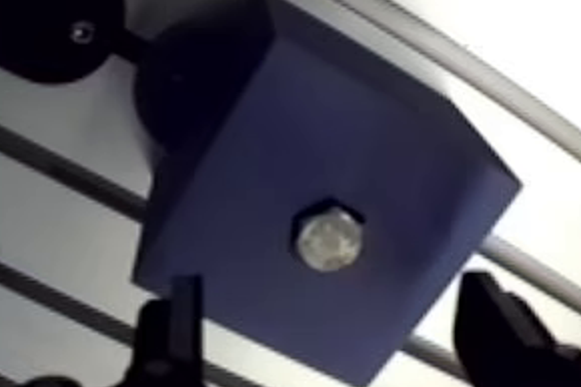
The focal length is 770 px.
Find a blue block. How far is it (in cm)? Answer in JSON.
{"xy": [293, 125], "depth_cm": 17.9}
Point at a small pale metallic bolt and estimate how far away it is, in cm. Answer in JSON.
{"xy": [327, 227], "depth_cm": 18.8}
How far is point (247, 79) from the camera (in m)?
0.177
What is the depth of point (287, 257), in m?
0.194
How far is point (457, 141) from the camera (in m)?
0.186
